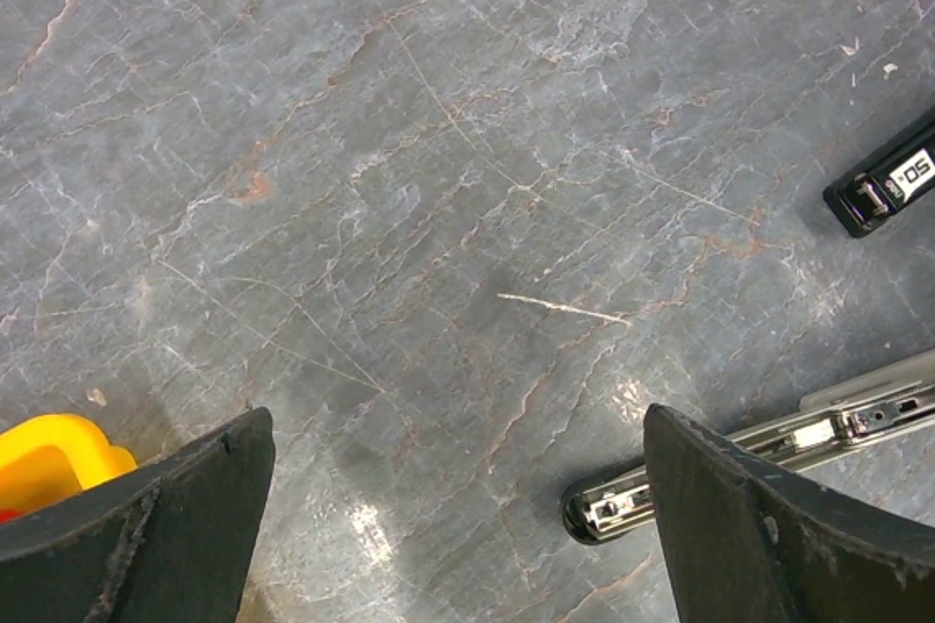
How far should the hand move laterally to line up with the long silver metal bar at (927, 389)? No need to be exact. Around 9 in right.
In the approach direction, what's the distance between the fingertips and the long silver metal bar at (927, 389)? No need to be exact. Approximately 4 in.
